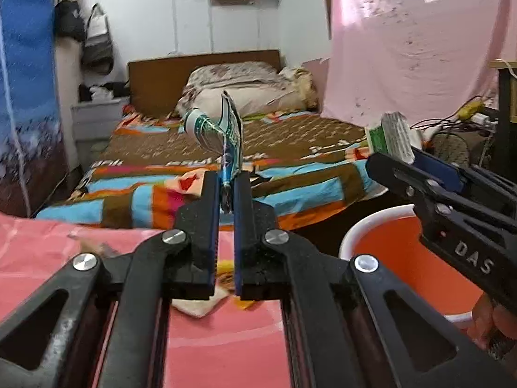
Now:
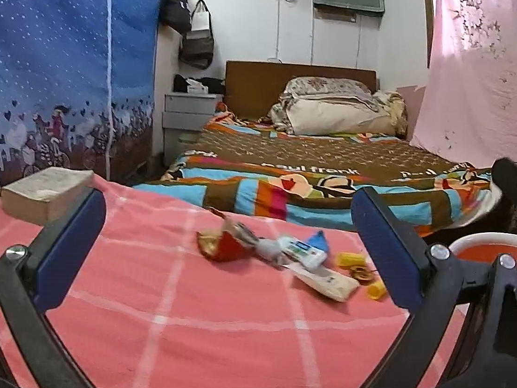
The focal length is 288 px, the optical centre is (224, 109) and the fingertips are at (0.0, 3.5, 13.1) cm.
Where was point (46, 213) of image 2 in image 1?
out of view
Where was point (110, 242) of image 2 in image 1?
[2, 276]
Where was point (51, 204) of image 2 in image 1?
out of view
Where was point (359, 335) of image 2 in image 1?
[222, 352]
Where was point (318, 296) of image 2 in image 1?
[179, 313]
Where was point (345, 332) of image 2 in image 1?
[208, 349]
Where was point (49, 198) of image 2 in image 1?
out of view
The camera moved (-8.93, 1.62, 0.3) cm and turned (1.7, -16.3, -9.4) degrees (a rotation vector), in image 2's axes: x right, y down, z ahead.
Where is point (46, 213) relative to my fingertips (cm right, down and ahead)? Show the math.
Same point in image 1: out of view, so can't triangulate
Depth by eye ≈ 27.4 cm
Right of the camera ≈ -20.9 cm
Down from the camera ≈ 12.2 cm
From the fingertips = (right, down, depth) - fingertips = (-20.9, 12.2, 27.4) - (0.0, 3.5, 13.1) = (-20.9, 8.7, 14.3) cm
Between the fingers? no
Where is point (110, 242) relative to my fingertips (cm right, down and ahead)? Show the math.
Same point in image 1: (2, 276)
Lens distortion: too large to triangulate
Depth by eye ≈ 26.6 cm
Right of the camera ≈ -12.2 cm
Down from the camera ≈ 14.2 cm
From the fingertips = (right, down, depth) - fingertips = (-12.2, 14.2, 26.6) - (0.0, 3.5, 13.1) = (-12.2, 10.7, 13.5) cm
Between the fingers? no
